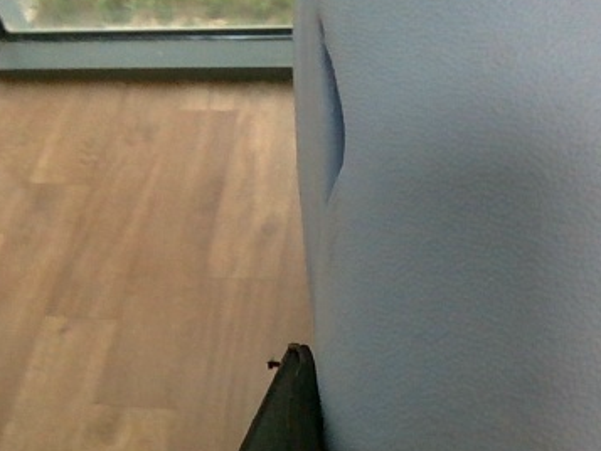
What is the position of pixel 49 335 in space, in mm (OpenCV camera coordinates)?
(-318, 140, 835)

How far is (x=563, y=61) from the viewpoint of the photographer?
6.8 centimetres

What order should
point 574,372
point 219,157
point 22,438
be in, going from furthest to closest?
point 219,157 → point 22,438 → point 574,372

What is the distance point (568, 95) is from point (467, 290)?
2.2 centimetres

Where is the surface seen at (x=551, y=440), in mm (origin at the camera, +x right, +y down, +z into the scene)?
(24, 21, 67)

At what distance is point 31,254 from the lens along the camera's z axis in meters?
0.917

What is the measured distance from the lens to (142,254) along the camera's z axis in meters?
0.906

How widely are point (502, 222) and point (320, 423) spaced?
31mm

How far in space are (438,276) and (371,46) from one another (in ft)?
0.086

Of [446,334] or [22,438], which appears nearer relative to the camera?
[446,334]

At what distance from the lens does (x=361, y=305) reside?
7.3cm

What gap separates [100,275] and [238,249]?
18.8 centimetres

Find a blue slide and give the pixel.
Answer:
(546, 148)

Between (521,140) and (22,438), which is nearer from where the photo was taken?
(521,140)

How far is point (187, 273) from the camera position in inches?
34.76

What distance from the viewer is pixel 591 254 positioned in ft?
0.217

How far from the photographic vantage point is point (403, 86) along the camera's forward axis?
7.2 centimetres

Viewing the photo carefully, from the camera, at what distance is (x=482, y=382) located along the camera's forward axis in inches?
2.67
